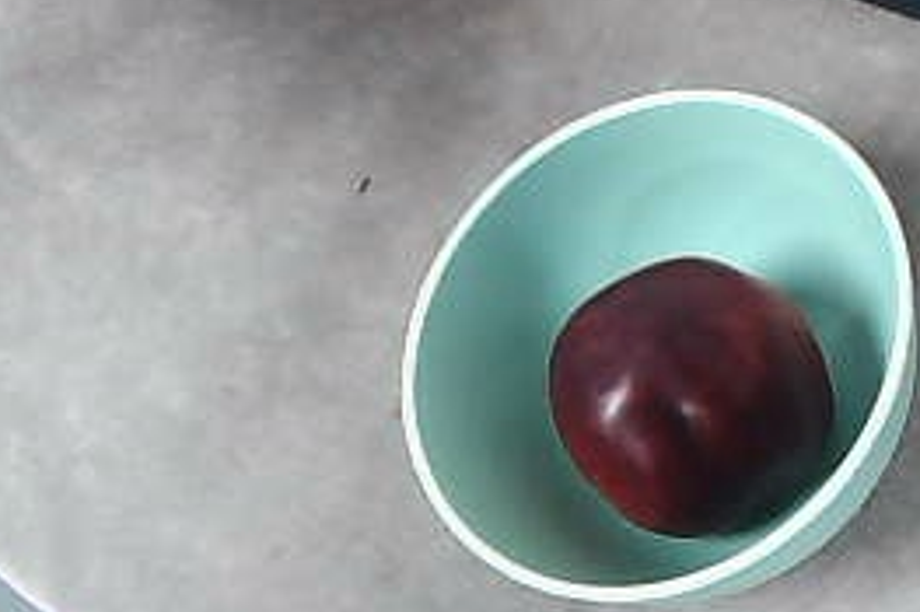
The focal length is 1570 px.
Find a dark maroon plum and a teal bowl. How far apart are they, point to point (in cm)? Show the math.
Dark maroon plum: pixel (687, 365), depth ≈ 32.9 cm
Teal bowl: pixel (711, 173), depth ≈ 36.1 cm
Difference in the image plane ≈ 4.5 cm
Depth difference = 36.1 - 32.9 = 3.2 cm
Straight-line distance = sqrt(difference in the image plane^2 + depth difference^2) = sqrt(4.5^2 + 3.2^2) = 5.5 cm
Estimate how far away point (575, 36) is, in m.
0.454
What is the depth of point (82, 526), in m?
0.458
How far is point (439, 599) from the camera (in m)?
0.401
